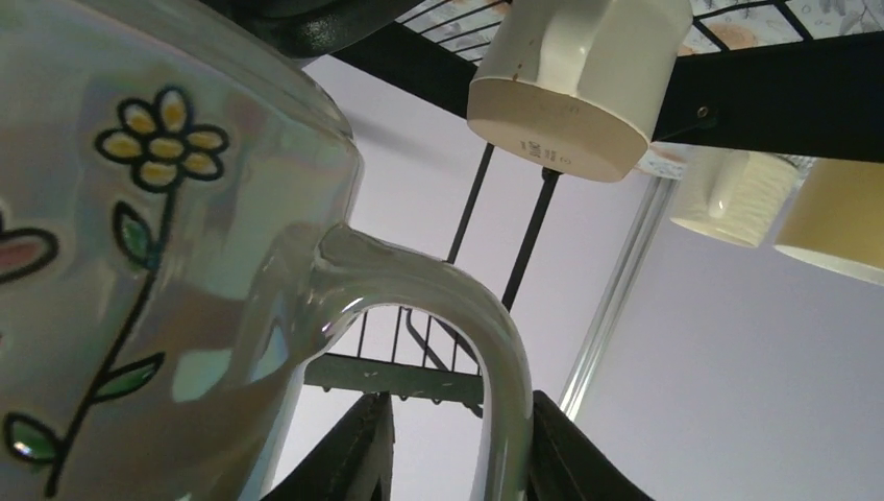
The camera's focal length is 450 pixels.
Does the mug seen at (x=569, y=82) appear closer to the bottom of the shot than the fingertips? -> no
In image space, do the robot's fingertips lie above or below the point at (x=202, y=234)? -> below
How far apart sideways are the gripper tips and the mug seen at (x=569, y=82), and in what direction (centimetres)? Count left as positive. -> -4.6
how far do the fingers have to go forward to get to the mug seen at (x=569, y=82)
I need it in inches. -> 4.6
